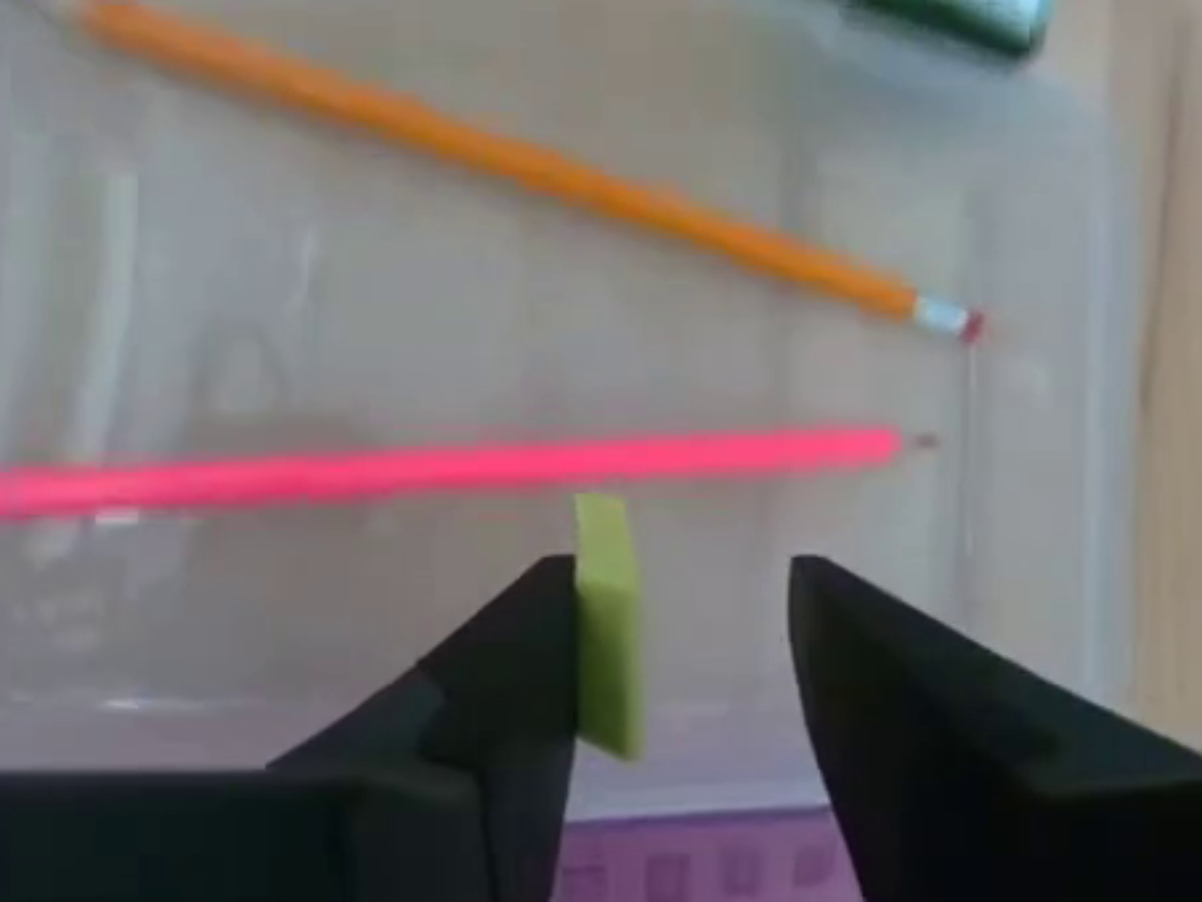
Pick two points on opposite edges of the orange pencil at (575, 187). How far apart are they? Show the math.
Actual span ~ 18.0 cm
Endpoints: (79, 2), (972, 336)
Span in the image = sqrt((972 - 79)**2 + (336 - 2)**2) = 953 px
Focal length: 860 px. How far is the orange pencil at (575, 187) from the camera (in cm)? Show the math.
Distance = focal length * actual span / span in the image = 860 * 18.0 / 953 = 16.2 cm
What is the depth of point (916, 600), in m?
0.187
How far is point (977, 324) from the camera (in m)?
0.195
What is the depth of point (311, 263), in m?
0.145
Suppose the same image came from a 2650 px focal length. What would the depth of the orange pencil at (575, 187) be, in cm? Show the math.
Distance = focal length * actual span / span in the image = 2650 * 18.0 / 953 = 50.1 cm
